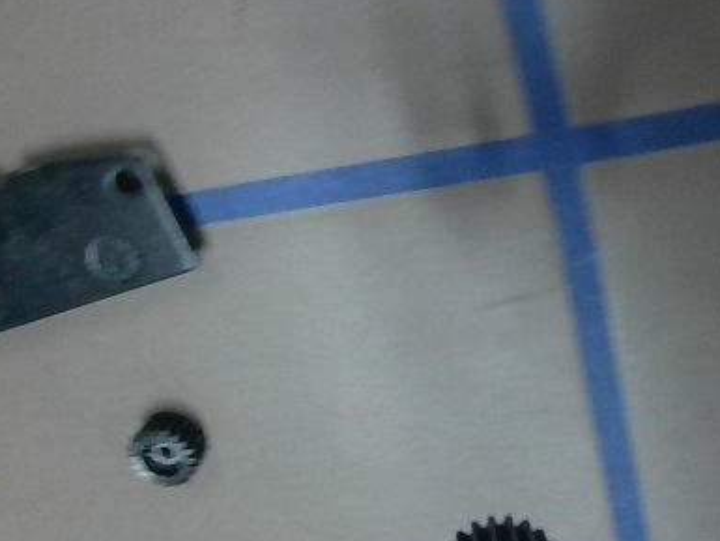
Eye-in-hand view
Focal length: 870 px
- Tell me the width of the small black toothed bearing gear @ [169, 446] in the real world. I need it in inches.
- 0.9 inches
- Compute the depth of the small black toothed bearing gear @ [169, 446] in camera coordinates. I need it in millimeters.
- 267 millimeters
